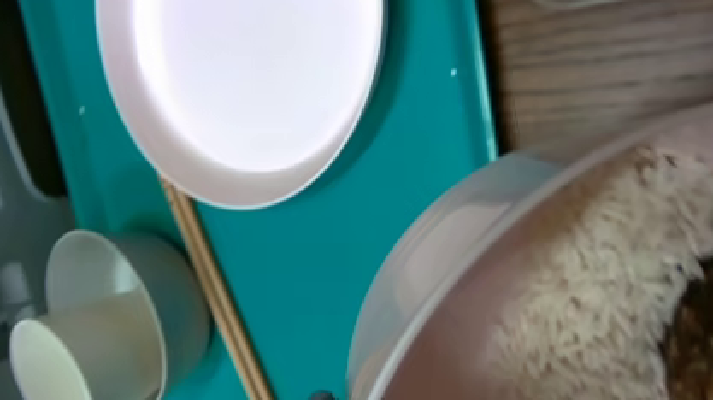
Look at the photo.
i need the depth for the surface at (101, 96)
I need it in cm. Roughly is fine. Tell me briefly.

From the viewpoint of this photo, the surface at (101, 96) is 37cm away.

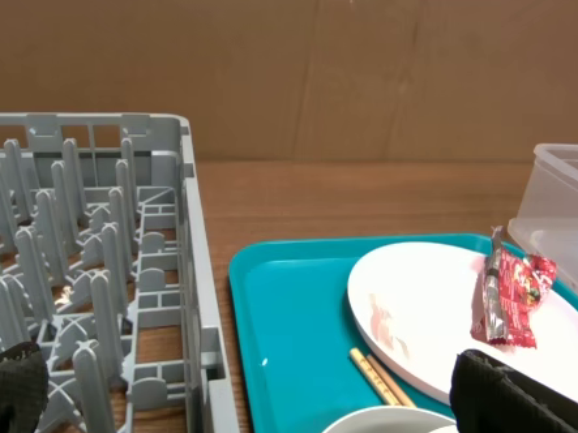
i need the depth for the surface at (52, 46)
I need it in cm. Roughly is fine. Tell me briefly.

From the viewpoint of this photo, the surface at (52, 46) is 48cm away.

